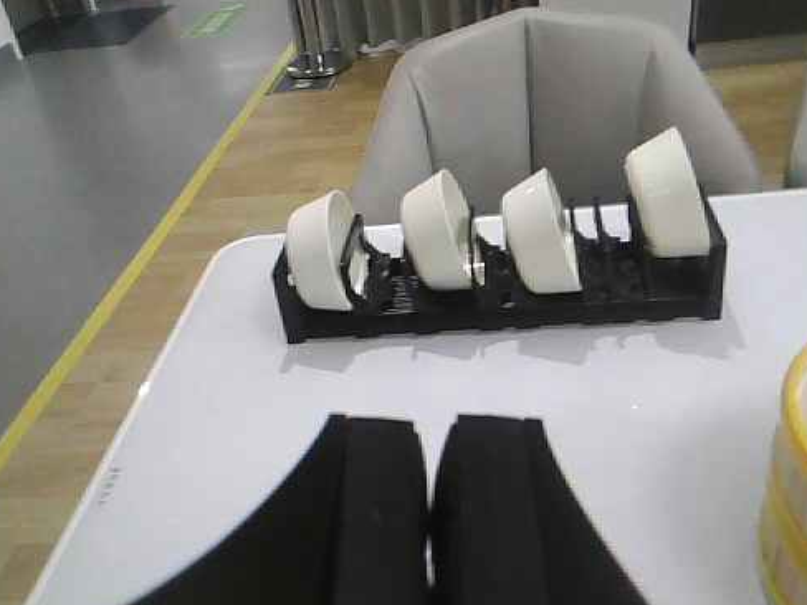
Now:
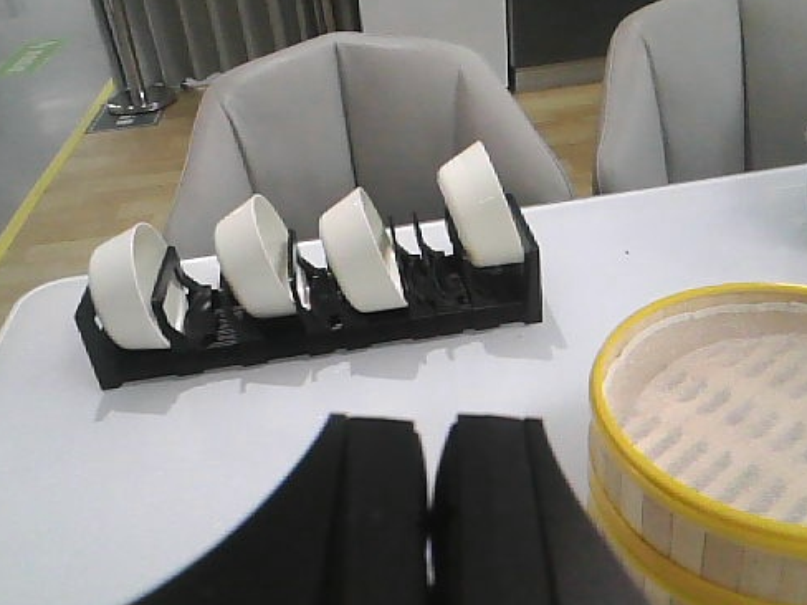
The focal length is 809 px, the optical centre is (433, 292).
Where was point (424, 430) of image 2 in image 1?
[590, 416]
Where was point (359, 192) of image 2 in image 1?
[544, 173]
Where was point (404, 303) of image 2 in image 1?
[578, 287]
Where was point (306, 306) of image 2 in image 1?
[480, 282]
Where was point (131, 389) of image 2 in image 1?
[313, 346]
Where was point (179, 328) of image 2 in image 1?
[359, 292]
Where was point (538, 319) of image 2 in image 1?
[716, 316]
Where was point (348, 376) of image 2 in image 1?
[516, 354]
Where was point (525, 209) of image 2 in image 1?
[711, 199]
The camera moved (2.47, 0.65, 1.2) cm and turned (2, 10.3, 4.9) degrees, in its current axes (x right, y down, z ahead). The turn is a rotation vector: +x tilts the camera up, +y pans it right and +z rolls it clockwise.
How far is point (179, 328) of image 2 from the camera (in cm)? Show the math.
In image 1: (359, 292)
Lens distortion: small
Without the rotation = (359, 292) rotated by (-2, -10.3, -4.9) degrees = (210, 334)
Shift in x = 210 - 179 = 31 px
Pixels from centre = 210 - 433 = -223 px
Depth = (focal length · move right - pixels from centre · move ahead) / shift = (809 · 2.47 - (-223) · 1.2) / 31 = (1998.23 - (-267.6)) / 31 = 2265.83 / 31 = 73.1 cm
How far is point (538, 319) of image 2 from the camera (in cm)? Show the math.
In image 1: (716, 316)
Lens distortion: small
Without the rotation = (716, 316) rotated by (-2, -10.3, -4.9) degrees = (563, 325)
Shift in x = 563 - 538 = 25 px
Pixels from centre = 563 - 433 = 130 px
Depth = (focal length · move right - pixels from centre · move ahead) / shift = (809 · 2.47 - 130 · 1.2) / 25 = (1998.23 - 156) / 25 = 1842.23 / 25 = 73.7 cm
